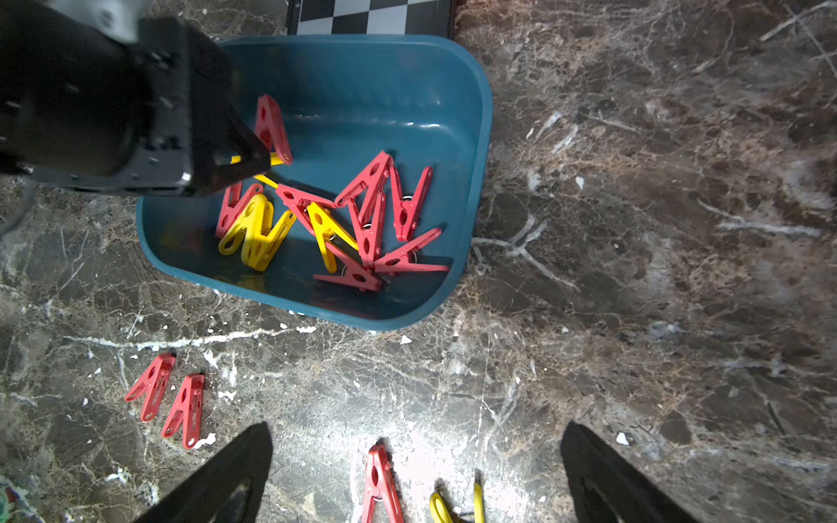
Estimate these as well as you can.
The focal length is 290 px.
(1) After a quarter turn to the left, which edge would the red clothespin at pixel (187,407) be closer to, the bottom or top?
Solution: bottom
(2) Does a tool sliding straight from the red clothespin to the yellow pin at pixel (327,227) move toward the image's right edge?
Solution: yes
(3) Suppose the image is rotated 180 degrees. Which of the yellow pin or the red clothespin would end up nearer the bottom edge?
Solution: the yellow pin
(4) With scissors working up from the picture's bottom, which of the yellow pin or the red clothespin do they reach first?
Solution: the red clothespin
